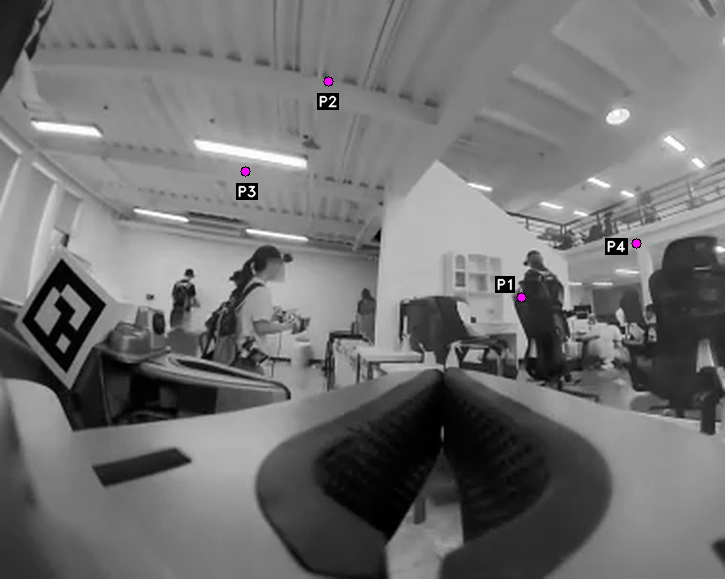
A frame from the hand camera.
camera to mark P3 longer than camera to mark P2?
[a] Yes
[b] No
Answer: [a]
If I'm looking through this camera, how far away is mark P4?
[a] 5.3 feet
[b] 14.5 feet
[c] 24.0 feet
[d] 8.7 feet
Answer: [b]
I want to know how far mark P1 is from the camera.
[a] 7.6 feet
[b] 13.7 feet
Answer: [a]
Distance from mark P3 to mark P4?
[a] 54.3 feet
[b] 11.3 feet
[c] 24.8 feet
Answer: [c]
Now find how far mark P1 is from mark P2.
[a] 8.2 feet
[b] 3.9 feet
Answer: [a]
